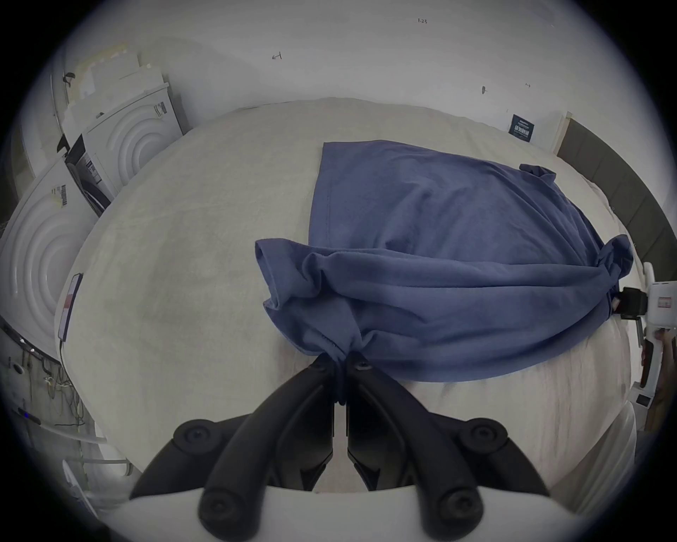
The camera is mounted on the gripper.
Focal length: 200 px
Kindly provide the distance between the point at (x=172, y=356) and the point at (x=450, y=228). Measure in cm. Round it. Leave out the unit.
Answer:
30
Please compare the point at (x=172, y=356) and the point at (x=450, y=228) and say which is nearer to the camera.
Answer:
point at (x=172, y=356)
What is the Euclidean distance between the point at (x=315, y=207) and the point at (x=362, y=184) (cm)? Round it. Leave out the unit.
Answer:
7
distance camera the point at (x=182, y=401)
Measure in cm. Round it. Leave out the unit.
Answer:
11
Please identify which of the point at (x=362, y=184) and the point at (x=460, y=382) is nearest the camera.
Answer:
point at (x=460, y=382)
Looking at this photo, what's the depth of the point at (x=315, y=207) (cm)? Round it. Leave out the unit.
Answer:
21
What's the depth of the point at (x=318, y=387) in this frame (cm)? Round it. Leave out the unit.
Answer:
8
